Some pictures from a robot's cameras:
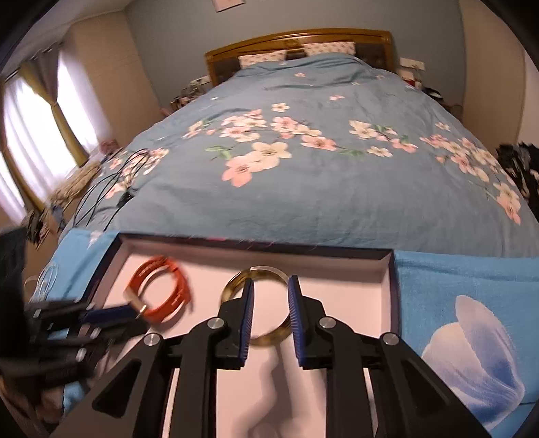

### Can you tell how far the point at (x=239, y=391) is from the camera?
10.9 centimeters

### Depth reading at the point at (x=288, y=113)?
63.7 centimeters

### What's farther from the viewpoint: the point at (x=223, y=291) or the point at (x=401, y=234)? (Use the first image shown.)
the point at (x=401, y=234)

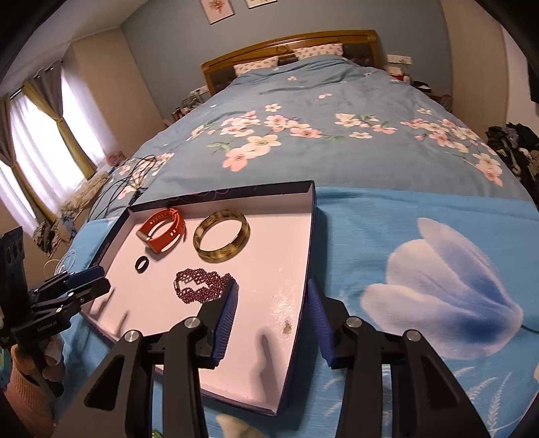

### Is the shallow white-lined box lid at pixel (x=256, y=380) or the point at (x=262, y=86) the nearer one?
the shallow white-lined box lid at pixel (x=256, y=380)

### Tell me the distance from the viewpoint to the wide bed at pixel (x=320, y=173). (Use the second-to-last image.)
36.1 centimeters

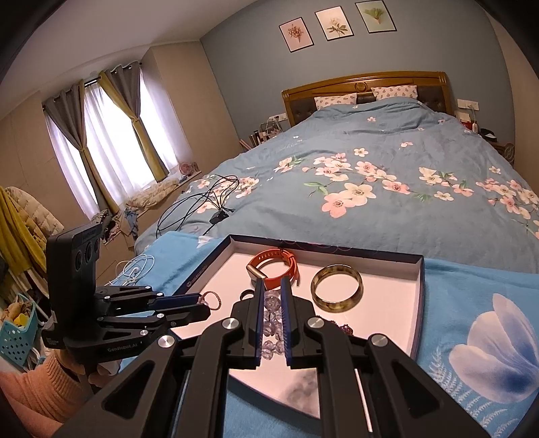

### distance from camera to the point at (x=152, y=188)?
208.9 centimeters

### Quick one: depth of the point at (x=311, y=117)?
168.9 centimeters

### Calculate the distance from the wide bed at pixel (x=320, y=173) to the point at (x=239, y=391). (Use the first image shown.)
34.0 centimeters

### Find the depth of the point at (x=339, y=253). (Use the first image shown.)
14.6 centimeters

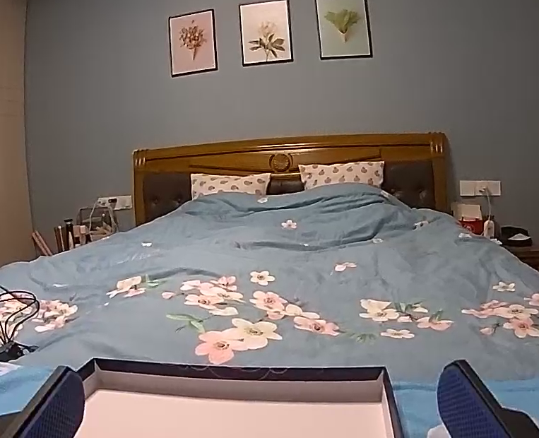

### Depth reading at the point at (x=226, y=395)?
38.7 centimeters

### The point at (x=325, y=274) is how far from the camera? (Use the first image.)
15.7 centimeters

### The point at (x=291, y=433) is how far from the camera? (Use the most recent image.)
32.7 centimeters

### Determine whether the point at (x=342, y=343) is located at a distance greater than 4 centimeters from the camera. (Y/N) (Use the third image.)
Y

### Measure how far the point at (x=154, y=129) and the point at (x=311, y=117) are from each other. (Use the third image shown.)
192.5 centimeters

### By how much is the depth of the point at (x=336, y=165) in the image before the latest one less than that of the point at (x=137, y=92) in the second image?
112.4 centimeters

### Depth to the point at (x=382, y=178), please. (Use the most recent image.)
219.4 centimeters

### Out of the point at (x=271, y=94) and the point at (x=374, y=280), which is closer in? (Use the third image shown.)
the point at (x=374, y=280)

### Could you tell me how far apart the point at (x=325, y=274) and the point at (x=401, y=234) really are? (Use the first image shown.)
18.3 centimeters

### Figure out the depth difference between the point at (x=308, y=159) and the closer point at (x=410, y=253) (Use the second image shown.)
24.7 centimeters

